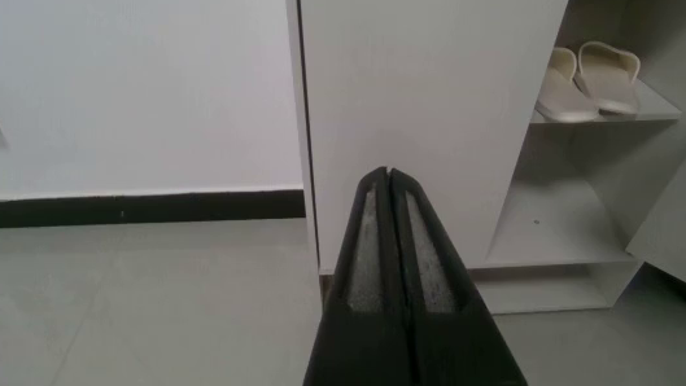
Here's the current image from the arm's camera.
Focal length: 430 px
Q: Please estimate how far the surface at x=376, y=68 lies from the surface at x=527, y=157. Answer in a sentence.
A: My estimate is 22.9 inches.
Q: Okay, the surface at x=527, y=157 versus the surface at x=376, y=68: which one's closer to the camera? Answer in a sentence.
A: The surface at x=376, y=68 is nearer the lens.
Q: distance the surface at x=357, y=80 and the surface at x=99, y=102
Tell me briefly.
A: Around 23.5 inches.
